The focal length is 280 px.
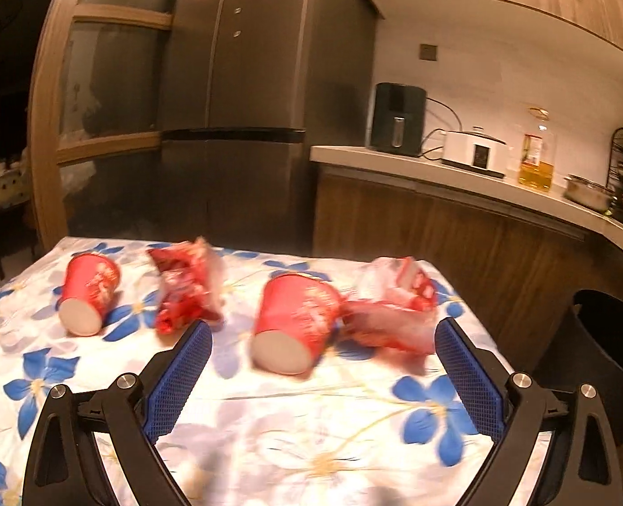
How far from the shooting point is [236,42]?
0.693 metres

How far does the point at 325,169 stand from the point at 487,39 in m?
1.074

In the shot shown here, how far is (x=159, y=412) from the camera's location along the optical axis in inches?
2.50

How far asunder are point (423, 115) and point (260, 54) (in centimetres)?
69.1

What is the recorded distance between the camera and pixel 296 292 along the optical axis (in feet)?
0.805

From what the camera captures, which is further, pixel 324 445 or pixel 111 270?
pixel 111 270

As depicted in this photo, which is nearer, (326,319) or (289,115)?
(326,319)

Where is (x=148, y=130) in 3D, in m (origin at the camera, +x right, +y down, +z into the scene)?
(-0.780, -0.575, 1.059)

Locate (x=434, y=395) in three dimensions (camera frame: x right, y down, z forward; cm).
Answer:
(10.9, 12.9, 20.8)

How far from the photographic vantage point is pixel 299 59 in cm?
64.3

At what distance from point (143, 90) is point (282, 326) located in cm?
134.1

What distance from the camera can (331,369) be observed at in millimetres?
228

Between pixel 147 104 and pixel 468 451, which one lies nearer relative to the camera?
pixel 468 451

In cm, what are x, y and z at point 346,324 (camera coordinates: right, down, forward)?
(3.2, 6.8, 25.3)

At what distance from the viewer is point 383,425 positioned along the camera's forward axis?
17.5cm

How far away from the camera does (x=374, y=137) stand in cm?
103.9

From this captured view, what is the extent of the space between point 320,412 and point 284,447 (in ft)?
0.133

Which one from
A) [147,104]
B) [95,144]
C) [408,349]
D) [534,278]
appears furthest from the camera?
[147,104]

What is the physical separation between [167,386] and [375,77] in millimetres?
1449

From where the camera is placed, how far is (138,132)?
3.344ft

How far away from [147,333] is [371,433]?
227mm

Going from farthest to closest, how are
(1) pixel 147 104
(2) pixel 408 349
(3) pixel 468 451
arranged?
(1) pixel 147 104
(2) pixel 408 349
(3) pixel 468 451

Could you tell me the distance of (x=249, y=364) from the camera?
226 millimetres
